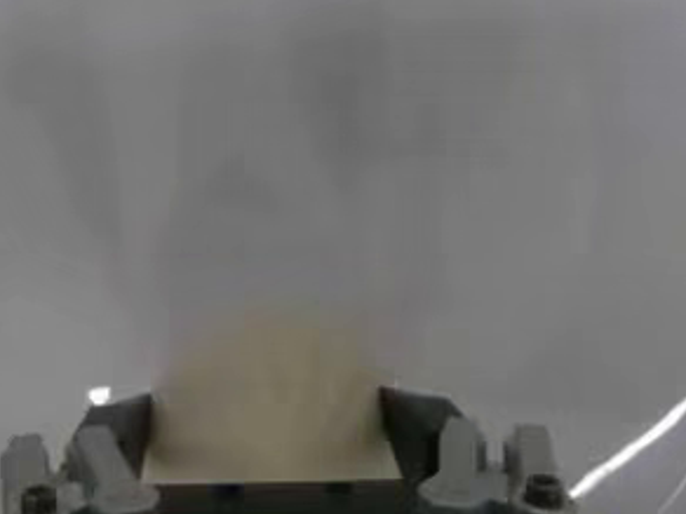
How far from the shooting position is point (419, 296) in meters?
0.255

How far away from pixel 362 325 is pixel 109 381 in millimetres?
83

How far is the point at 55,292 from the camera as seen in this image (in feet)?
0.772

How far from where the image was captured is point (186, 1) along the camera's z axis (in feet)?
0.797

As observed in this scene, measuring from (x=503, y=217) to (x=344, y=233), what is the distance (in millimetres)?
52

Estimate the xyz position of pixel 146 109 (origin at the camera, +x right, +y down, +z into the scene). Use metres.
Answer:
(-0.063, -0.047, 0.242)

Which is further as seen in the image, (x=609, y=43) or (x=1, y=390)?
(x=609, y=43)

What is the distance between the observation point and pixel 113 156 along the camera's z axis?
239 millimetres

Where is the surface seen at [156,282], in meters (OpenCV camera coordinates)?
(-0.060, 0.008, 0.242)

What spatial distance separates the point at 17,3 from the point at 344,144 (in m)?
0.113

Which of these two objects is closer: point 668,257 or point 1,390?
point 1,390

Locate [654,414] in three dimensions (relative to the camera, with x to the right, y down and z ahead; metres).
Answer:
(0.099, 0.050, 0.262)

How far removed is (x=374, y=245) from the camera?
25.4cm

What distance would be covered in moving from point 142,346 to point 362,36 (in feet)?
0.402

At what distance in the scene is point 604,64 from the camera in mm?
261

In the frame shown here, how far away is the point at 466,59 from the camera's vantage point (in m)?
0.257

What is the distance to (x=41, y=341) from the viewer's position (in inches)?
9.29

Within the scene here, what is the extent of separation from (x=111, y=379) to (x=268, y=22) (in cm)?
12.5

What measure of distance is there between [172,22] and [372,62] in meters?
0.066

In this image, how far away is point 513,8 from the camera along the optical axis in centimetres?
25.9
